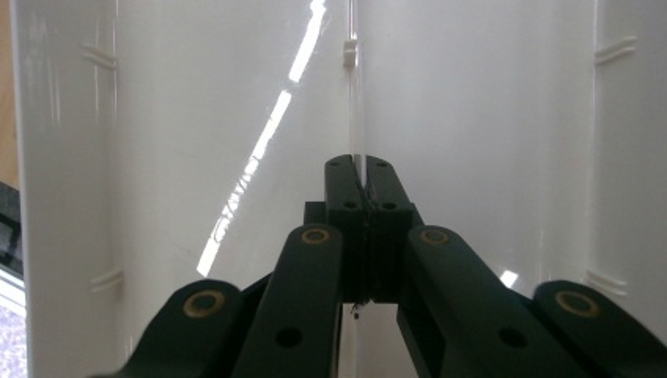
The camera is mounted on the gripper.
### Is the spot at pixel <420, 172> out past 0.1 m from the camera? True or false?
True

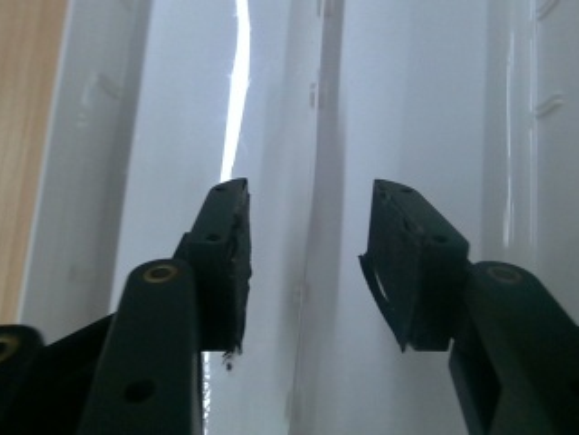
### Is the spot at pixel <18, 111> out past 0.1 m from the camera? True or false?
True

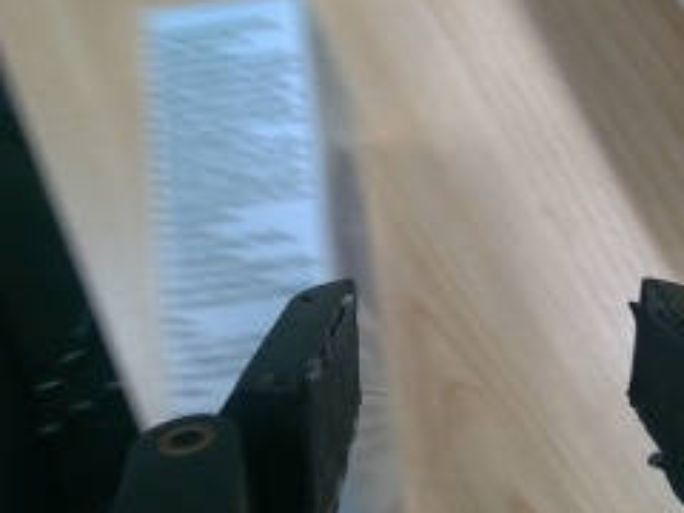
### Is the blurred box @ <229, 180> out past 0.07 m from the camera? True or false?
True

